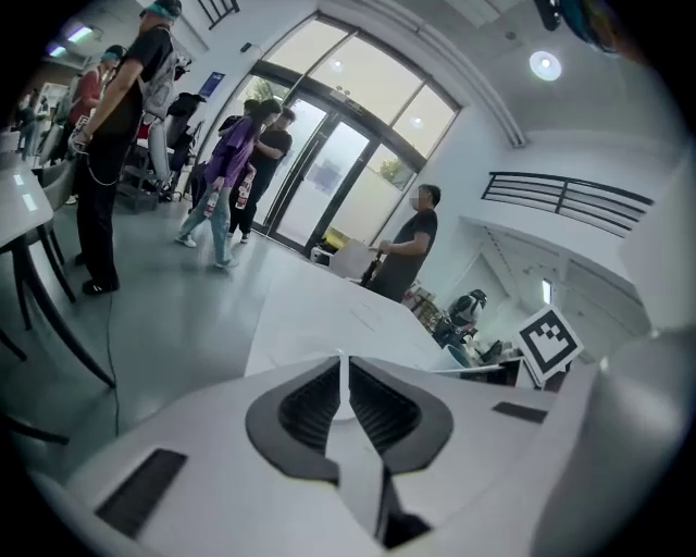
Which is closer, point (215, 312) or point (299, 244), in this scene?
point (215, 312)

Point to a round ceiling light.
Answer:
(545, 65)

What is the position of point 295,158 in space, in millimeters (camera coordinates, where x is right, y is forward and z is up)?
(-808, 2227, 1891)

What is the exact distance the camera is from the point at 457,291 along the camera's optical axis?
3592mm

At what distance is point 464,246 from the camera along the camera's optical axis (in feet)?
10.149

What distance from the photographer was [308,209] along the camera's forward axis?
2627mm

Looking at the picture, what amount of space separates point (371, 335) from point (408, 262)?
0.876 m

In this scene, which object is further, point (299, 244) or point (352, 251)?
point (299, 244)

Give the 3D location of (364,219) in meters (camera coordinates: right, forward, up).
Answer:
(0.343, 2.856, 1.035)

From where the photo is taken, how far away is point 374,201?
275.5cm

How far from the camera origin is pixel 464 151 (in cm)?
225.5

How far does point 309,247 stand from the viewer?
9.429 ft

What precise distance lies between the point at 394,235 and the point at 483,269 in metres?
2.825

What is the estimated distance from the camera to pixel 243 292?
1379 mm

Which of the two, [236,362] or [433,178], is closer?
[236,362]

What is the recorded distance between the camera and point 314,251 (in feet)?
9.503

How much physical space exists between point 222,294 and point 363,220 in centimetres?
245.2

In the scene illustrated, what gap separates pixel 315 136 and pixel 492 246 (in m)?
4.491
